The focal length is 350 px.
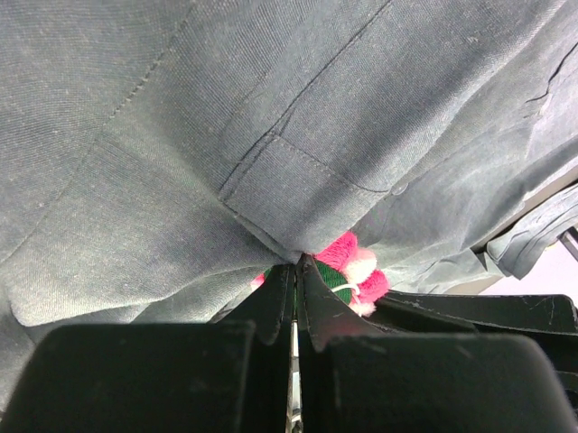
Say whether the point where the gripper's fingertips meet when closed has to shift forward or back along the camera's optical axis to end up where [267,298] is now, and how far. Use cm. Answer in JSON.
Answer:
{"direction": "back", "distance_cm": 5.3}

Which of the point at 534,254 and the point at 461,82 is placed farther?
the point at 534,254

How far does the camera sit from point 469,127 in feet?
0.615

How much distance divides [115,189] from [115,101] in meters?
0.027

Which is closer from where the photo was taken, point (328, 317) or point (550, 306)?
point (328, 317)

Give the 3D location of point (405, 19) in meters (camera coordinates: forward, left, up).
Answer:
(0.098, -0.031, 0.055)

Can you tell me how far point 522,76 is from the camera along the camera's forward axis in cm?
17.9

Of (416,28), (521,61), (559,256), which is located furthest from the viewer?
(559,256)

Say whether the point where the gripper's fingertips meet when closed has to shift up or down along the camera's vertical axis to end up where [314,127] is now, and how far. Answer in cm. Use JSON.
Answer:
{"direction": "up", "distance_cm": 4.7}

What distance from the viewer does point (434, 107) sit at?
111mm

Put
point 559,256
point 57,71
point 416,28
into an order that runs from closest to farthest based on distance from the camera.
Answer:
point 57,71 < point 416,28 < point 559,256

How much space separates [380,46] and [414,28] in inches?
0.42

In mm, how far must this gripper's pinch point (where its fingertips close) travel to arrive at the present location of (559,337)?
134

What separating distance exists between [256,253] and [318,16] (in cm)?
8.2

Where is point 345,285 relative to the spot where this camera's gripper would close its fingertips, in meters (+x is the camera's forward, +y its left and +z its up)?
(0.004, -0.022, -0.011)

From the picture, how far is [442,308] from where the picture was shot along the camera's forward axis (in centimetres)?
18.3

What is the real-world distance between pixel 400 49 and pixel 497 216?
23.8 cm

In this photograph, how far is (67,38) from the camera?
75 millimetres

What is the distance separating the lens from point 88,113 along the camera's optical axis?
3.49 inches

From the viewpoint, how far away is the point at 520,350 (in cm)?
3.2

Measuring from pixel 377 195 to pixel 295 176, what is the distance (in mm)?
32

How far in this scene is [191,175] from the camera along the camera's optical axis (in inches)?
4.35

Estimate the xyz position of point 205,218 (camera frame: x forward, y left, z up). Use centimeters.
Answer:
(12.1, 3.0, -0.1)

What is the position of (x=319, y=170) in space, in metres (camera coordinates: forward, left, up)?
(0.115, -0.008, 0.015)

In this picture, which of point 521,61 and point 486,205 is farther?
point 486,205

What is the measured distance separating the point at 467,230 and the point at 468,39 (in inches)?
8.17

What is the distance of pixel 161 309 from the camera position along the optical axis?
162 millimetres
